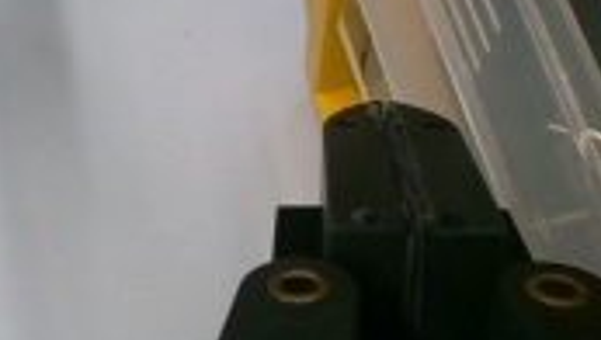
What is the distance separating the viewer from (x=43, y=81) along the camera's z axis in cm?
30.3

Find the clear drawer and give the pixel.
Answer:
(495, 109)

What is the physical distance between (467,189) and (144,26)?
24.4 centimetres

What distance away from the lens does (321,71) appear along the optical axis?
259 millimetres

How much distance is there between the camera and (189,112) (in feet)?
0.99

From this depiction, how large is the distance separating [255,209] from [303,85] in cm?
5.6

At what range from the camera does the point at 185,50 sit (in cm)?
31.0

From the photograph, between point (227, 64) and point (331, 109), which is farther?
point (227, 64)

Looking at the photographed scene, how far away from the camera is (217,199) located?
0.29 metres

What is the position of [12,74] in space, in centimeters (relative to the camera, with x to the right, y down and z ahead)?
(-11.6, -3.9, 30.3)

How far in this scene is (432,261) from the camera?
3.23 inches

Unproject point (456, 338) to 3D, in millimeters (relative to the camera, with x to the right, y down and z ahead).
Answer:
(17, 18, 84)

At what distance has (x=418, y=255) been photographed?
0.08 m

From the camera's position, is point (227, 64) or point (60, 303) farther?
point (227, 64)

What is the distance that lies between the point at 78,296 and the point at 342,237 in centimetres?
21.8

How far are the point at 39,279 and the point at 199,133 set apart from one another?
0.262 ft

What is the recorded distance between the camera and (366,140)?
0.12 m
